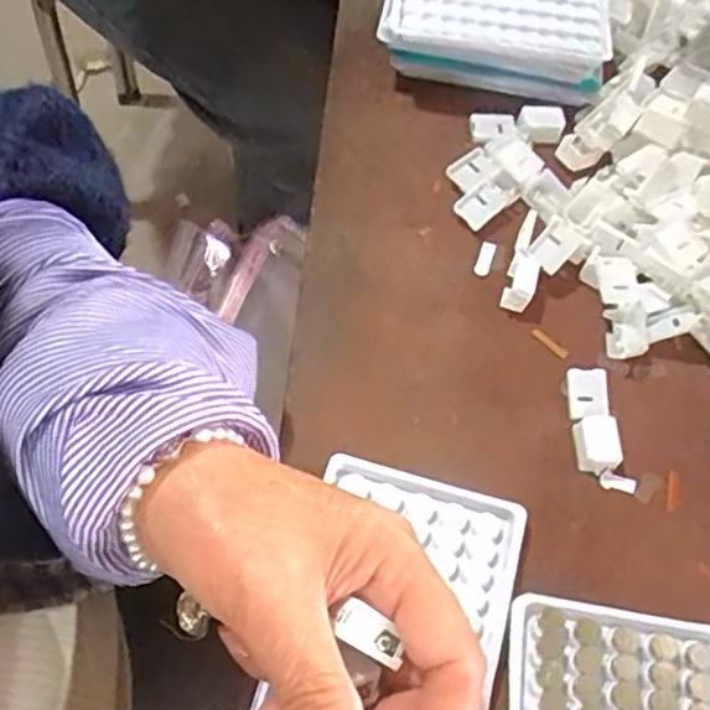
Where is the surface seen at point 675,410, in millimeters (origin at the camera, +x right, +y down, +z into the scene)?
(166, 30, 382)

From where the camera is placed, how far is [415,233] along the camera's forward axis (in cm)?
42.8

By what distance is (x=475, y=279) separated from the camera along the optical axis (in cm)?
41.5

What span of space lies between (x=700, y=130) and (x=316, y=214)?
0.213 metres

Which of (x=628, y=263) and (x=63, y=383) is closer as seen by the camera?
(x=63, y=383)

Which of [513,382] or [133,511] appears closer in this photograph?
[133,511]

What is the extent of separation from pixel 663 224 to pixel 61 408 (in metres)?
0.318

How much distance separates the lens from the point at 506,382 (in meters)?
0.381

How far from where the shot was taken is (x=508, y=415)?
0.370 m

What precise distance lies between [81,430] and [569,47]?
0.378 meters

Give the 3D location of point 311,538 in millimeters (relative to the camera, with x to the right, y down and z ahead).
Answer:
(-13, 57, 220)

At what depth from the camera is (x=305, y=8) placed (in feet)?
2.773

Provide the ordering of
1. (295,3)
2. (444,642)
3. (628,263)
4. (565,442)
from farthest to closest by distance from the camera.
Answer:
(295,3) > (628,263) > (565,442) > (444,642)

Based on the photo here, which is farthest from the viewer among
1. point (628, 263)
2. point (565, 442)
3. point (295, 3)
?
point (295, 3)

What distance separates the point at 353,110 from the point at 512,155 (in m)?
0.101

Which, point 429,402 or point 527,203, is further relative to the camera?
point 527,203

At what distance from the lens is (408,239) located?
42.5 centimetres

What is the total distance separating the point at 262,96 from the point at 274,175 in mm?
84

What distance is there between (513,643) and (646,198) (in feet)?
0.835

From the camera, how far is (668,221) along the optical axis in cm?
40.3

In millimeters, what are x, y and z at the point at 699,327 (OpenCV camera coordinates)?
(180, -12, 394)

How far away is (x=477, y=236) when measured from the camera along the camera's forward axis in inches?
16.86

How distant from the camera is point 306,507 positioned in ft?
0.745
